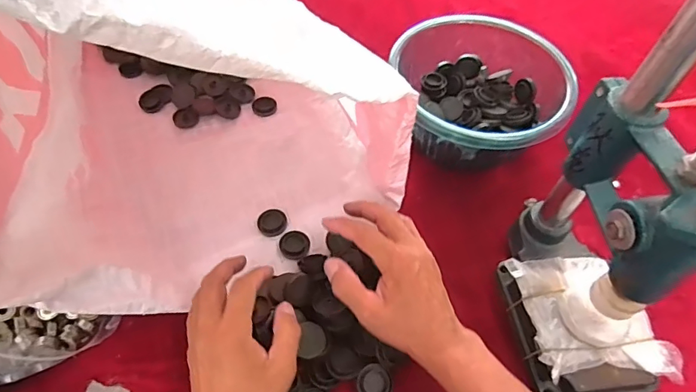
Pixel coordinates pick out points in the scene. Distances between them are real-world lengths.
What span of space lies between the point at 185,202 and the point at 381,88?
27.6 centimetres

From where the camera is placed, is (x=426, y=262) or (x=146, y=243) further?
(x=146, y=243)

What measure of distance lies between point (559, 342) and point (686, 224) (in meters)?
0.174

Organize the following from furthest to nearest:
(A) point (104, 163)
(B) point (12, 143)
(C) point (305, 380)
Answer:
1. (A) point (104, 163)
2. (C) point (305, 380)
3. (B) point (12, 143)

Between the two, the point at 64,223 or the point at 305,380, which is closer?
the point at 305,380

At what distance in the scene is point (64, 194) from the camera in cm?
46.9

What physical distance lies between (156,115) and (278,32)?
34.9cm

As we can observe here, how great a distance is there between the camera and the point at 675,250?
0.323m

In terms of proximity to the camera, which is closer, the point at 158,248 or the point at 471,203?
the point at 158,248

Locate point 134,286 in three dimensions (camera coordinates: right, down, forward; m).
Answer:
(-0.198, 0.084, 0.419)

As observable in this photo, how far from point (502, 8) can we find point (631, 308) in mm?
563

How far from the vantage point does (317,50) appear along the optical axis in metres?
0.352

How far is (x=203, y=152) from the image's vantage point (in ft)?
1.919

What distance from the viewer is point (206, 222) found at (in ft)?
1.694

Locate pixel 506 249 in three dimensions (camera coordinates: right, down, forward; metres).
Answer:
(0.175, 0.061, 0.529)

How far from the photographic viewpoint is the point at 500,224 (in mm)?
553

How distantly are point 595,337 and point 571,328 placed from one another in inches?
0.79

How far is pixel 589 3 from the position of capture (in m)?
0.791

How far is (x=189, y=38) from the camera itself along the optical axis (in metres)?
0.243

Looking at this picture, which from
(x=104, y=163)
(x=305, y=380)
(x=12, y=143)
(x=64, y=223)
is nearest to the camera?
(x=12, y=143)

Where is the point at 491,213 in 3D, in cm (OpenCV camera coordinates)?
(16.8, 2.2, 56.2)

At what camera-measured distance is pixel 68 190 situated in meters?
0.478

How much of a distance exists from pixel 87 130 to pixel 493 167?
51.4 cm
